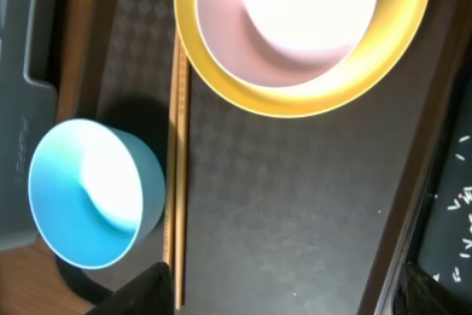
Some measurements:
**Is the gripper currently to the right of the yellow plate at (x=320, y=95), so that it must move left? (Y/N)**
N

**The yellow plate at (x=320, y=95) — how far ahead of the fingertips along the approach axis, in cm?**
19.1 cm

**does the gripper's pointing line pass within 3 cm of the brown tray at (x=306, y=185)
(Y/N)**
N

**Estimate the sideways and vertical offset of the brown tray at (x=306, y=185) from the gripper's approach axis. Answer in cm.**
right: 1.8 cm, down: 7.2 cm

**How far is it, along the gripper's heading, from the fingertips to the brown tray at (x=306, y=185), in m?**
0.186 m

